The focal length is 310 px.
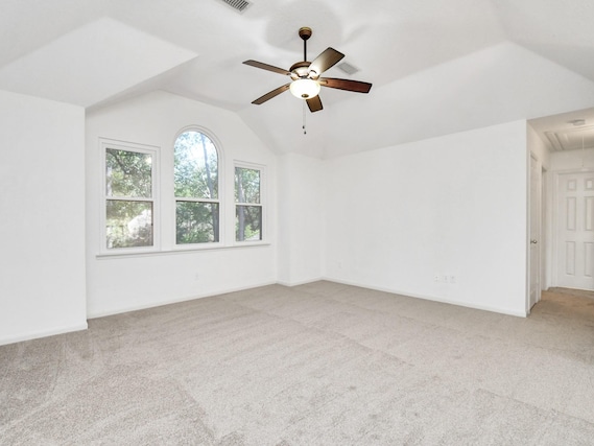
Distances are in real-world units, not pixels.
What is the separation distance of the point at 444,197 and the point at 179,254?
4.14 m

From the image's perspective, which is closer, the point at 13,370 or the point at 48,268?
the point at 13,370

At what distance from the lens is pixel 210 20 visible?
2900 millimetres

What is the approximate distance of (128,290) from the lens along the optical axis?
4.34 m

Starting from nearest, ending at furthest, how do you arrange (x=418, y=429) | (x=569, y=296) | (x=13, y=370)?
1. (x=418, y=429)
2. (x=13, y=370)
3. (x=569, y=296)

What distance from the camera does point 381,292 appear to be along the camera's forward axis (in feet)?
17.2

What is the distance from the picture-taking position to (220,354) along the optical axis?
9.56 feet

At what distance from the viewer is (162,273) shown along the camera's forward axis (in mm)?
4651

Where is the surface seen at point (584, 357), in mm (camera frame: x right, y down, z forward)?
(2591, 1213, 2703)

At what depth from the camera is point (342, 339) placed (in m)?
3.22

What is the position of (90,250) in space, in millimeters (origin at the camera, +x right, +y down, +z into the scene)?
(-2620, 344, 4045)

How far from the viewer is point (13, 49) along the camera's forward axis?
9.25 feet

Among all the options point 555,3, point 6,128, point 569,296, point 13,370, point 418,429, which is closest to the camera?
point 418,429

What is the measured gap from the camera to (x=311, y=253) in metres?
6.29

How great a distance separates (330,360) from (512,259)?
2.90m

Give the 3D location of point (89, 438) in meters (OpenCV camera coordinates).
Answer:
(-1.18, 1.23, 1.82)

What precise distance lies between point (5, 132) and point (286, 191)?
387 centimetres

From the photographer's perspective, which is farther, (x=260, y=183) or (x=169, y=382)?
(x=260, y=183)

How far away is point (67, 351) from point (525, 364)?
418 cm

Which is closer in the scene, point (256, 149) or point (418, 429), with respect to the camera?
point (418, 429)

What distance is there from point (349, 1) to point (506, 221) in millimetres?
3291

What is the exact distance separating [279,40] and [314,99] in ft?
2.28

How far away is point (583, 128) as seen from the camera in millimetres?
4104
